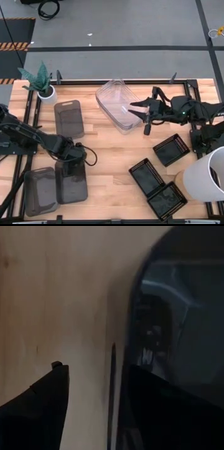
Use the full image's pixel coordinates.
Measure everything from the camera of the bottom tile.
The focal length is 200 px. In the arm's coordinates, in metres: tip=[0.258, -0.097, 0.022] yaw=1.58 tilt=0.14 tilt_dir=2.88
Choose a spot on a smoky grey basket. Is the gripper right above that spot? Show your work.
Smoky grey basket: pixel (206, 319)
Spot straight below the gripper: (94, 353)
Error right in the picture ≈ 0.082 m
Error up in the picture ≈ 0.025 m
Picture right, in the arm's axes = (cos(yaw), sin(yaw)) = (cos(1.58), sin(1.58)) = (-0.009, 1.000)
Picture up, in the arm's axes = (-sin(yaw), cos(yaw)) = (-1.000, -0.009)
Move = error right × picture right + error up × picture up = 0.082 × (-0.009, 1.000) + 0.025 × (-1.000, -0.009) = (-0.026, 0.082) m
Target = tip + move = (0.258, -0.097) + (-0.026, 0.082) = (0.232, -0.015) m
Distance to move = √((-0.026)² + 0.082²) = 0.086 m
Lined up (within 0.02 m)? 0.086 ≥ 0.02, so no
